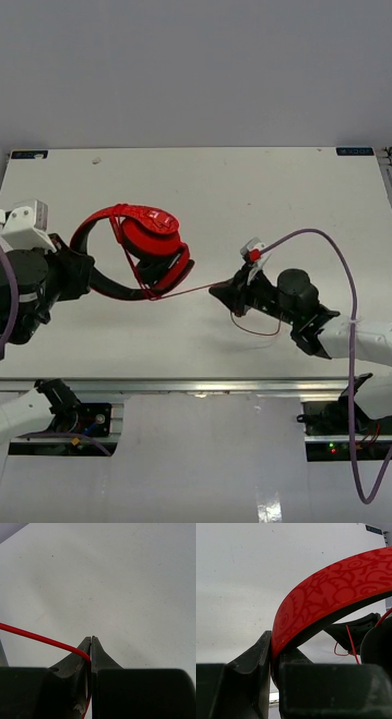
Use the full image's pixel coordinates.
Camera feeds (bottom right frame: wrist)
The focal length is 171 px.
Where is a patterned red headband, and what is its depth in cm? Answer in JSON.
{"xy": [343, 584], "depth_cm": 7.7}
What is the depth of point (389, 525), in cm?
84.5
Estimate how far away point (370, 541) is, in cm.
79.8
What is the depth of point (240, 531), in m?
0.56
